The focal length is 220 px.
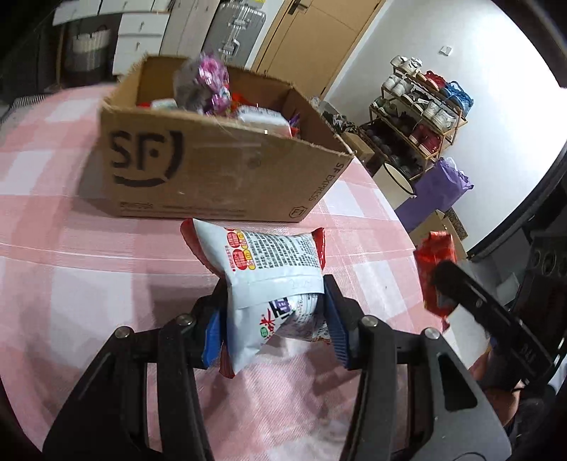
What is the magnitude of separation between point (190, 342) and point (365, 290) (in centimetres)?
24.2

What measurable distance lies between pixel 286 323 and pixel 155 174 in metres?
0.143

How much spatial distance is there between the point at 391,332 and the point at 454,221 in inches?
93.82

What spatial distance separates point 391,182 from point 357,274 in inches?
55.03

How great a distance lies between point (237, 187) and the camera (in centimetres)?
18.8

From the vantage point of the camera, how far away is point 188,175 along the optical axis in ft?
0.528

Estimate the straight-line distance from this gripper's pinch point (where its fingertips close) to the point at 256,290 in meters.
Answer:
0.036

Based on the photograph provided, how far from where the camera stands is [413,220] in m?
1.796

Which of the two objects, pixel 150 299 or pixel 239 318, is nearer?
pixel 239 318

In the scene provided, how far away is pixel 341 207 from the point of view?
1.152 ft

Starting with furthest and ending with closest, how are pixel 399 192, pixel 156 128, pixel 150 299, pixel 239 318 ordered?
1. pixel 399 192
2. pixel 150 299
3. pixel 156 128
4. pixel 239 318

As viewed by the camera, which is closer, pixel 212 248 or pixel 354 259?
pixel 212 248

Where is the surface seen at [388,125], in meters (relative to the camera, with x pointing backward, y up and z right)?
(-2.037, 1.147, 1.249)

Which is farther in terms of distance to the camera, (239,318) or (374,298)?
(374,298)

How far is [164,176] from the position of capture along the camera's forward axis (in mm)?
154

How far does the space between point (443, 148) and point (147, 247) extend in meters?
2.517

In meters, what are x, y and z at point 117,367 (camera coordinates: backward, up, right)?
(-0.049, -0.049, -0.056)

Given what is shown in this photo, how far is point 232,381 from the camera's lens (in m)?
0.140

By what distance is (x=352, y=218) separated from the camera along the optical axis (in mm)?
345

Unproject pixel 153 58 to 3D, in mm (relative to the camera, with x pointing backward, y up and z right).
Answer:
(-198, 234, -172)

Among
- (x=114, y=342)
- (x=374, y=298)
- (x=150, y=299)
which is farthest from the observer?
(x=374, y=298)

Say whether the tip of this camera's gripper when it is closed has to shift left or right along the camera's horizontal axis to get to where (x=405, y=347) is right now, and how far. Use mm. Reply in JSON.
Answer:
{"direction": "right", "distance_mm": 50}

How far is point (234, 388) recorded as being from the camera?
13.7cm

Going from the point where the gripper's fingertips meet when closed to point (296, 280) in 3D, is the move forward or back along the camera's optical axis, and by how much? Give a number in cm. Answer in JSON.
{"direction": "back", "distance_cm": 2.5}

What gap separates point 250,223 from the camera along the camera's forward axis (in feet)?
0.789

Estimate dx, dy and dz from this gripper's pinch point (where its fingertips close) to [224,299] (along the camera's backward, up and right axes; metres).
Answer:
(0.033, 0.000, -0.025)

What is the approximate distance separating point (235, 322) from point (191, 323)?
22 millimetres
